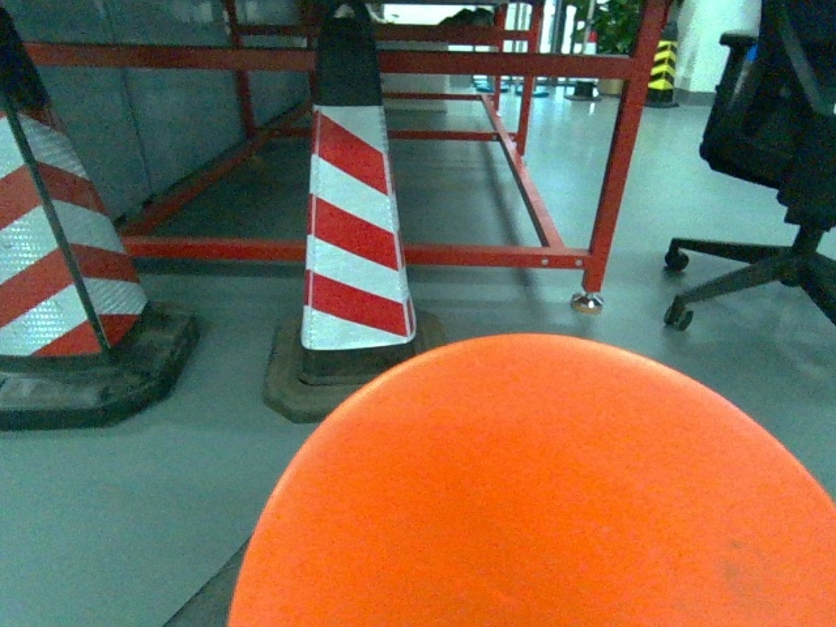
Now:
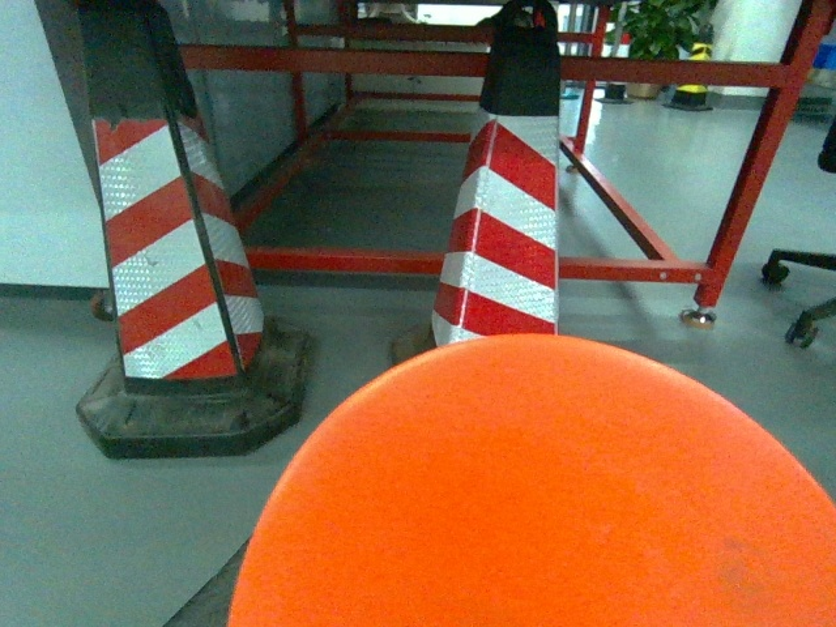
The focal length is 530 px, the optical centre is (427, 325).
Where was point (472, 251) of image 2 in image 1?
[312, 234]
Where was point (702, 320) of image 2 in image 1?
[590, 305]
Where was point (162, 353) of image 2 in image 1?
[26, 332]
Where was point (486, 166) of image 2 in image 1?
[316, 154]
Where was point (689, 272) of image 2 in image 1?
[569, 258]
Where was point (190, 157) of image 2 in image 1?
[34, 147]
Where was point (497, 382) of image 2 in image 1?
moved
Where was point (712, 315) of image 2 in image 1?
[599, 300]
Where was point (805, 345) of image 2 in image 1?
[682, 327]
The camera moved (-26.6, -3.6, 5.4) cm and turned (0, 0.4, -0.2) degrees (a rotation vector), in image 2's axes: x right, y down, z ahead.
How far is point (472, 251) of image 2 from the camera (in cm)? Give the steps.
In image 1: (312, 234)
Lens distortion: small
Corrected for the turn = (312, 234) rotated by (0, -0.4, 0.2) degrees = (308, 233)
Disparity in x = 308 - 472 = -164 px
Pixels from centre = 308 - 427 = -119 px
Depth = (focal length · move right - pixels from centre · move ahead) / disparity = (530 · (-26.6) - (-119) · 5.4) / (-164) = (-14098 - (-642.6)) / (-164) = -13455.4 / (-164) = 82.0 cm
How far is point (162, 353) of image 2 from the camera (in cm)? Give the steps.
In image 1: (26, 332)
Lens distortion: small
Corrected for the turn = (26, 332) rotated by (0, -0.4, 0.2) degrees = (20, 331)
Disparity in x = 20 - 162 = -142 px
Pixels from centre = 20 - 427 = -407 px
Depth = (focal length · move right - pixels from centre · move ahead) / disparity = (530 · (-26.6) - (-407) · 5.4) / (-142) = (-14098 - (-2197.8)) / (-142) = -11900.2 / (-142) = 83.8 cm
